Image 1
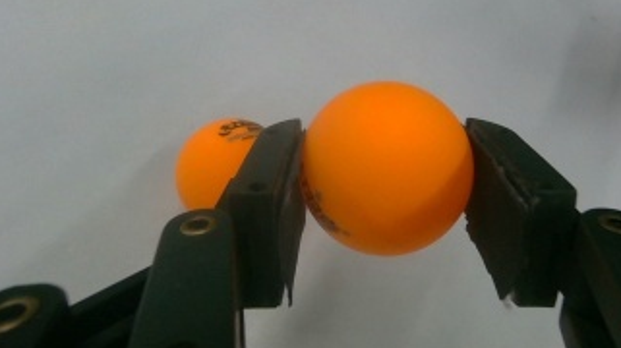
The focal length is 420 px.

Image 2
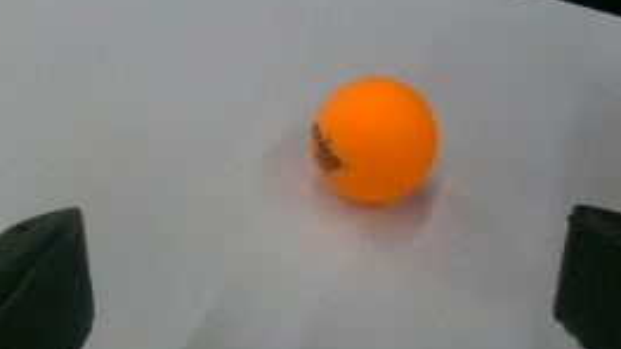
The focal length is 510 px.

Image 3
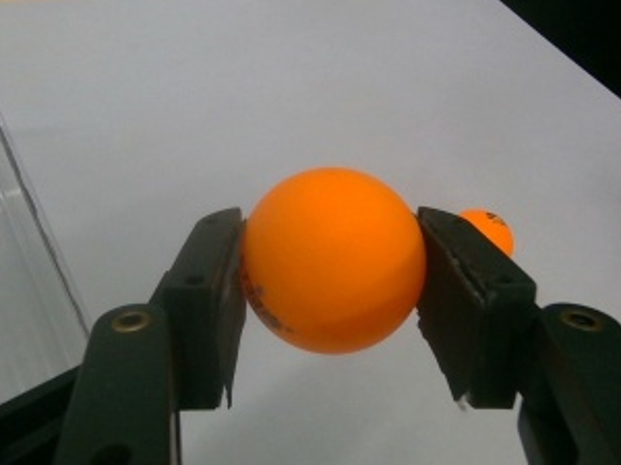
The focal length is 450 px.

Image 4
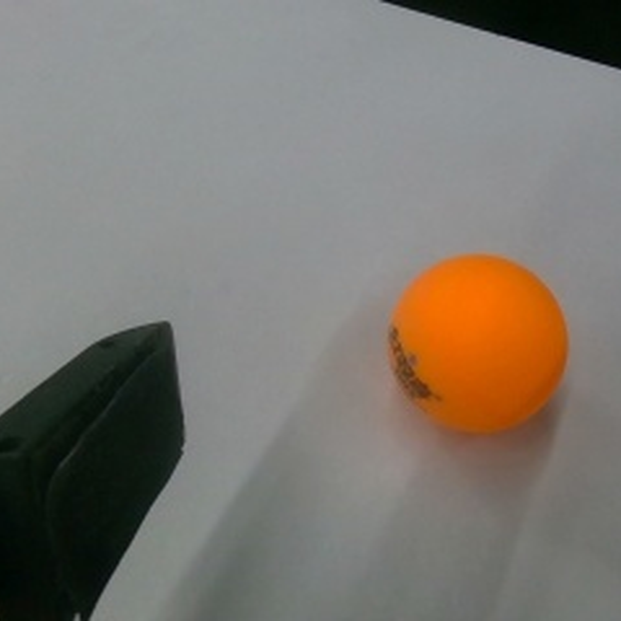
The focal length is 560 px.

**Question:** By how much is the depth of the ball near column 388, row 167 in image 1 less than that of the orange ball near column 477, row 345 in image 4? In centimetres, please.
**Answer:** 4.1cm

